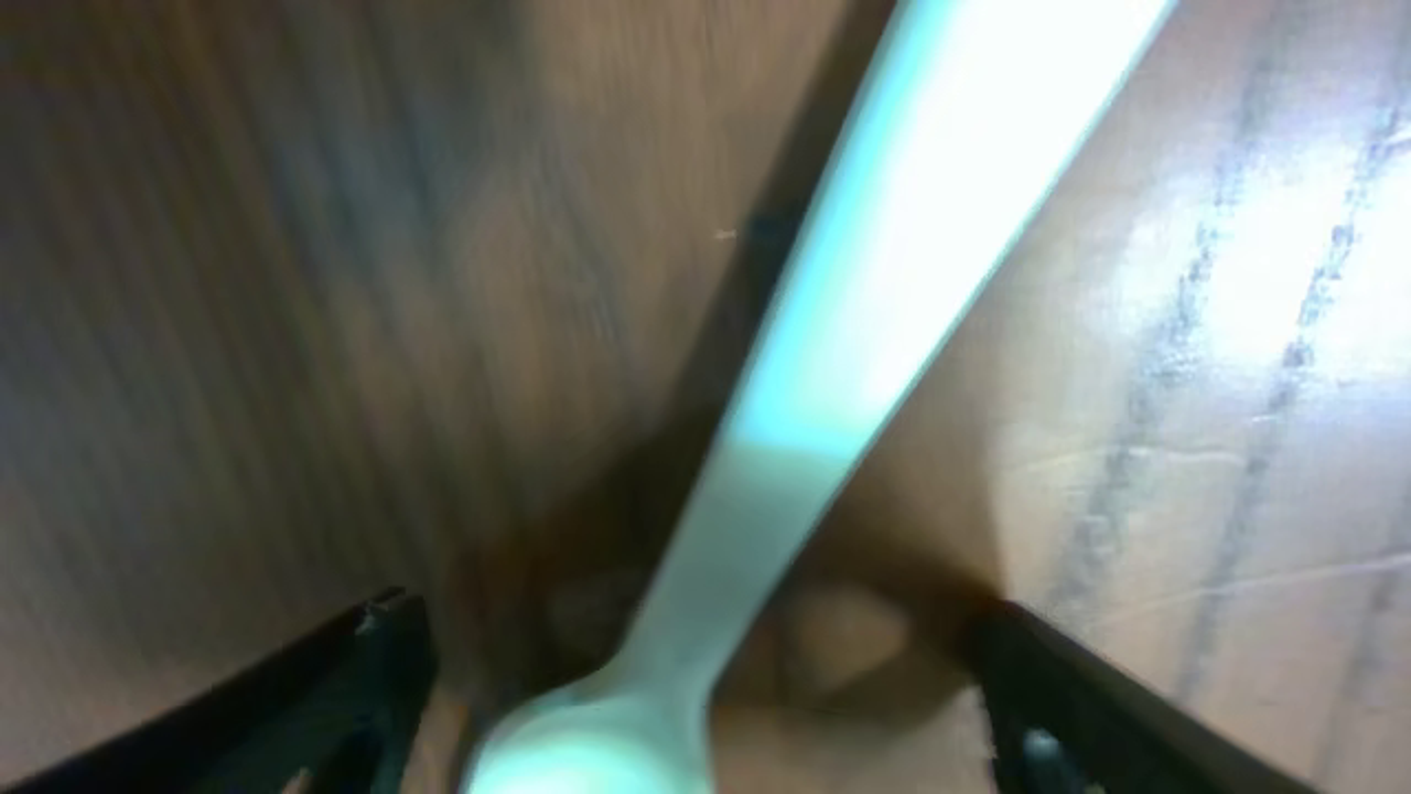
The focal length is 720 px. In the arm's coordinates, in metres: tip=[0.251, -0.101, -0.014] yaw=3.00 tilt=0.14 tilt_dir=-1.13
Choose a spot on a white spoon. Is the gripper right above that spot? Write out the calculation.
White spoon: at (997, 73)
Spot straight below the gripper: (697, 657)
Gap right in the image ≈ 0.029 m
Gap up in the image ≈ 0.071 m
Image right, in the arm's axes = (cos(yaw), sin(yaw)) = (cos(3.00), sin(3.00)) = (-0.990, 0.141)
Image up, in the arm's axes = (-sin(yaw), cos(yaw)) = (-0.141, -0.990)
Move = gap right · image right + gap up · image up = 0.029 · (-0.990, 0.141) + 0.071 · (-0.141, -0.990) = (-0.039, -0.066) m
New position = tip + move = (0.251, -0.101) + (-0.039, -0.066) = (0.212, -0.167) m
Distance to move = √((-0.039)² + (-0.066)²) = 0.077 m
Lined up (within 0.02 m)? 0.077 ≥ 0.02, so no
